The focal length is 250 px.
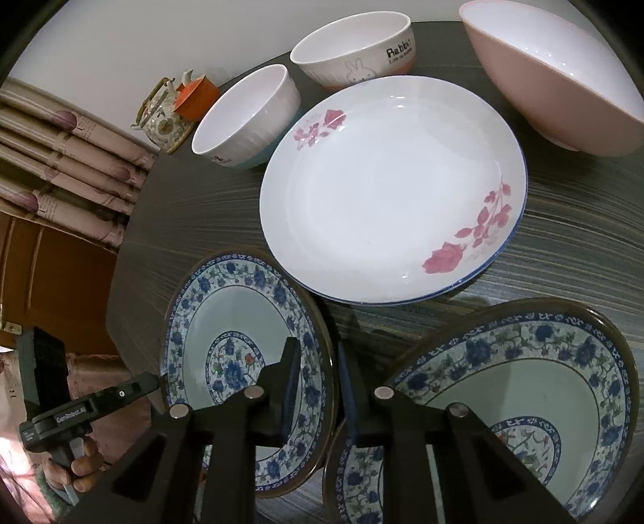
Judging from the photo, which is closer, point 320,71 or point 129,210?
point 320,71

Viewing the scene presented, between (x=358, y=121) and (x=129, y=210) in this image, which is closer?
(x=358, y=121)

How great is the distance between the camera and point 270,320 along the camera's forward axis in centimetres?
16.2

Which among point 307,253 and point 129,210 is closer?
point 307,253

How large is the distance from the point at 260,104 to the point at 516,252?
256 millimetres

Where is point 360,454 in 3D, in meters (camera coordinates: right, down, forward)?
(0.024, 0.097, 0.105)

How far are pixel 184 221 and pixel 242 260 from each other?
156 mm

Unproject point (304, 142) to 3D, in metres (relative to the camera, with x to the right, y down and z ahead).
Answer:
(-0.008, -0.103, 0.174)

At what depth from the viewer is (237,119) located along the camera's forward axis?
0.712ft

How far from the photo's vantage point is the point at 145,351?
264 mm

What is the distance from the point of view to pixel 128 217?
2.330ft

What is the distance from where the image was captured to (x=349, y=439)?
10.7 cm

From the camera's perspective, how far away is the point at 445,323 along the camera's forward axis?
0.113m

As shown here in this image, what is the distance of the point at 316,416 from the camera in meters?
0.124

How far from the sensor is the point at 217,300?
19.5cm

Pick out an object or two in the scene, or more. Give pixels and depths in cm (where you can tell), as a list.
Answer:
- teapot (161,116): 31.8 cm
- orange cup (197,96): 28.6 cm
- matching floral plate (523,383)
- rabbit-printed bowl (354,53)
- white rose-patterned plate (382,193): 14.6 cm
- pink bowl (563,80)

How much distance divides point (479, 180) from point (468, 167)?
0.47 inches

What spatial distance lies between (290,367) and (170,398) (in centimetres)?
18.6
